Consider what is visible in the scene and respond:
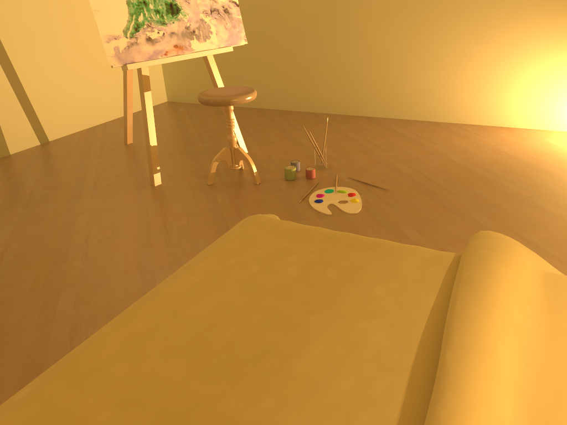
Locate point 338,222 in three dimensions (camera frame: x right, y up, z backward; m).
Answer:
(0.28, -0.05, -2.50)

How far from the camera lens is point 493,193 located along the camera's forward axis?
2.70m

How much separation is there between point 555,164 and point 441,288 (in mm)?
2302

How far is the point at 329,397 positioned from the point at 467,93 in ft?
11.3

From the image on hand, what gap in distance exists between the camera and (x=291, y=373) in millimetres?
974

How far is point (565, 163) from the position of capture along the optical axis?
9.98 feet

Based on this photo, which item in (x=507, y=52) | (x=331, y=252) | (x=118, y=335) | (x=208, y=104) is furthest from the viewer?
(x=507, y=52)

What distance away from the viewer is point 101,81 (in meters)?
4.54

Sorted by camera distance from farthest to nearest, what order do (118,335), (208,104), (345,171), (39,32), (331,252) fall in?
(39,32), (345,171), (208,104), (331,252), (118,335)

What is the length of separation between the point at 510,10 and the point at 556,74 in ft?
1.85

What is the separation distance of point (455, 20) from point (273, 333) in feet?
11.0

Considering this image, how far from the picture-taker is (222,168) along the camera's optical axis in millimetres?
3317

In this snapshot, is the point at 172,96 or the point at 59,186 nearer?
the point at 59,186

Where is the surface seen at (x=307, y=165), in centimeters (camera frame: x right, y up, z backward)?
(16, 31, -327)

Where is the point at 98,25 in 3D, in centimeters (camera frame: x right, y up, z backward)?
(-102, 103, -270)

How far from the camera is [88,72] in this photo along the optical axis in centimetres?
440

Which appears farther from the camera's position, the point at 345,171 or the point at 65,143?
the point at 65,143

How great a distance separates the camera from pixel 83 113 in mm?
4432

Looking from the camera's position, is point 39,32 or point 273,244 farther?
point 39,32

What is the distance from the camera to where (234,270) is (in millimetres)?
1332

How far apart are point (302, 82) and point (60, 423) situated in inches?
156

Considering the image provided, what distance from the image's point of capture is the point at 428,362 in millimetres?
982

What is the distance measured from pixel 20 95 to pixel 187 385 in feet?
12.2
